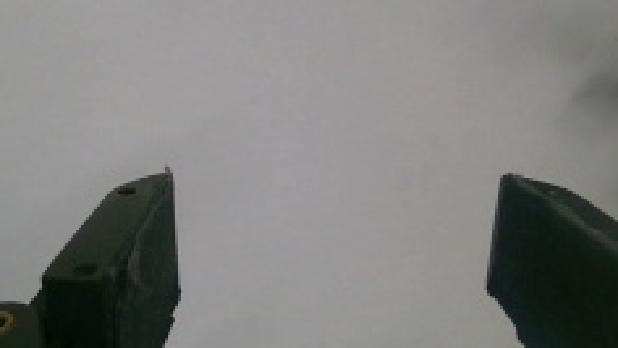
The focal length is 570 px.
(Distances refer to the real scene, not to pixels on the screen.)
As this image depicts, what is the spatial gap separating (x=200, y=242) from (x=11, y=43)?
10.5cm

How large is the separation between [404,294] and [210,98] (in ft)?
0.379

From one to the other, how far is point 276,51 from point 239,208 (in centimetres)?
9.0

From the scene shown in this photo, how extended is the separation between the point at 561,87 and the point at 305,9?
0.572 feet

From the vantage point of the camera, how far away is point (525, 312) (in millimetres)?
94

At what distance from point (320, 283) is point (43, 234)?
101 millimetres

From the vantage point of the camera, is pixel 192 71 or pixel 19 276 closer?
pixel 19 276

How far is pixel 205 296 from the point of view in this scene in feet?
0.641

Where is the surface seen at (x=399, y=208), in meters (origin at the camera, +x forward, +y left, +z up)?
(0.257, -0.040, -0.016)

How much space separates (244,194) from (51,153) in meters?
0.073

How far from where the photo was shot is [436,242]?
0.842 ft

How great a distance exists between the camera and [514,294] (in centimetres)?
9.7

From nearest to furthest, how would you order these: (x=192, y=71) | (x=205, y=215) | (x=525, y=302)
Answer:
(x=525, y=302)
(x=205, y=215)
(x=192, y=71)

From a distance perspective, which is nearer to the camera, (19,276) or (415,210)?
(19,276)

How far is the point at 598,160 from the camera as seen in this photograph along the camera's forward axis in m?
0.342

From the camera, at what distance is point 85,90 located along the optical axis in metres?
0.217

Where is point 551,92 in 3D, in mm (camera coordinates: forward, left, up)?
(356, -146, 49)

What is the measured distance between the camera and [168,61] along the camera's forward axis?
0.242m

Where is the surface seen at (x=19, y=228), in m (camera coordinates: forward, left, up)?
(0.180, 0.095, -0.018)

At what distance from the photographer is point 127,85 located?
8.91 inches

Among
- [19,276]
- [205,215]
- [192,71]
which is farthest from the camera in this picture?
[192,71]

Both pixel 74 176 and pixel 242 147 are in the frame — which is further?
pixel 242 147

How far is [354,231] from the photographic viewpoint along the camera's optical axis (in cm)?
23.9
